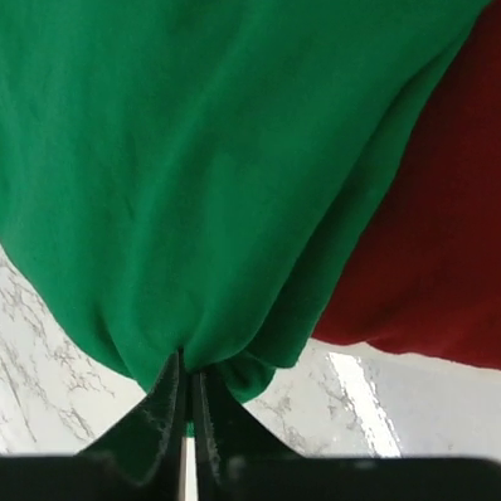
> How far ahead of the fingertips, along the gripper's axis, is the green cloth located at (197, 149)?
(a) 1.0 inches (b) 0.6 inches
a
